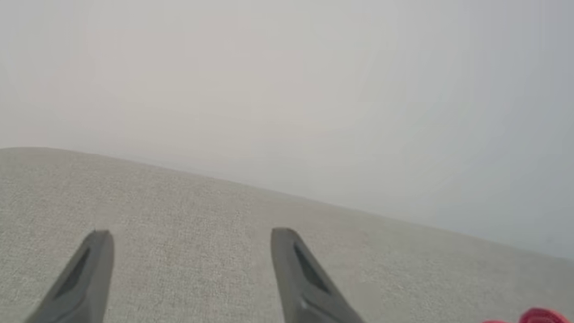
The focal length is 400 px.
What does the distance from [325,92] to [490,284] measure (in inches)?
13.75

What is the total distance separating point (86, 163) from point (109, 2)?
0.268 m

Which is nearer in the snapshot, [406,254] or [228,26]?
[406,254]

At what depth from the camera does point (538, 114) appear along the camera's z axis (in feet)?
2.337

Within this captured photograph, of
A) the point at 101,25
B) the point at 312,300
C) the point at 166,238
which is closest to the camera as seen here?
the point at 312,300

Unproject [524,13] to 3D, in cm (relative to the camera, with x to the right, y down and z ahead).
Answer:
(32.2, -20.5, 63.2)

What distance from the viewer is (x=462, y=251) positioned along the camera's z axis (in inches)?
18.13

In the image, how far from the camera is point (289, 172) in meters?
0.701

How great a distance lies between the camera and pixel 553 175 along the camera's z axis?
0.765 m

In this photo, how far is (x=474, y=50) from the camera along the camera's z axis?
0.652 metres

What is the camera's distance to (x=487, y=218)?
79.0 cm

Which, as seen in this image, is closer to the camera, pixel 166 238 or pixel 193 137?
pixel 166 238

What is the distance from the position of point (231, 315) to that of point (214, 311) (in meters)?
0.013

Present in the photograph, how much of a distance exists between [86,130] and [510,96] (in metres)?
0.673

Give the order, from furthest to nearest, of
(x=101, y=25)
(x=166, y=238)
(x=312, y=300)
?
(x=101, y=25) > (x=166, y=238) > (x=312, y=300)

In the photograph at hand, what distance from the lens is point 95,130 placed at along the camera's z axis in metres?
0.623

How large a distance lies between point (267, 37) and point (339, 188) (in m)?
0.285

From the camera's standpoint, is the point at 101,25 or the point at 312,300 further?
the point at 101,25

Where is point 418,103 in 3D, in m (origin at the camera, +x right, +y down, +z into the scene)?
(0.197, -0.089, 0.678)

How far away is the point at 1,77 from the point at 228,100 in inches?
14.64

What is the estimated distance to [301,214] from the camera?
43.8 centimetres

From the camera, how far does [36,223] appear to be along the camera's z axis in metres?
0.302

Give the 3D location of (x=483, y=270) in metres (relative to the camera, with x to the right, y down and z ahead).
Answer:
(0.188, 0.108, 0.433)
